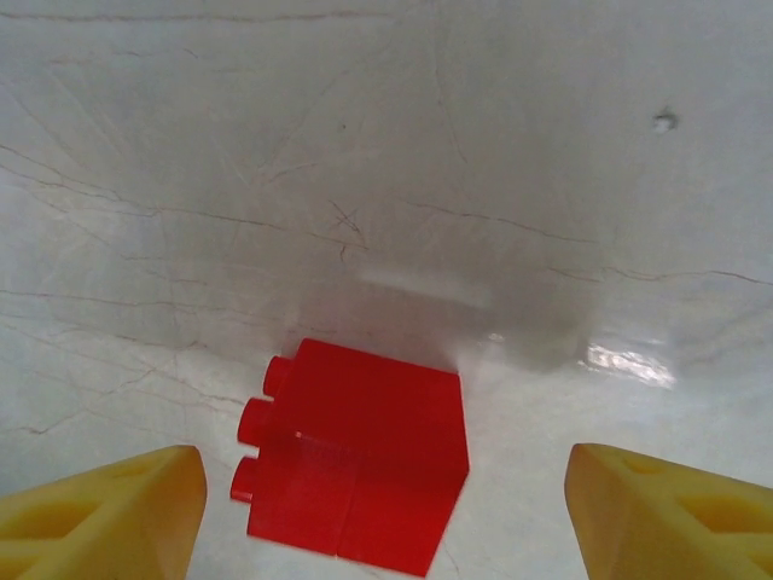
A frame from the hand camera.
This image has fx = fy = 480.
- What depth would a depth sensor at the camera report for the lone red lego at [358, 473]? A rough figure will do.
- ~3 inches
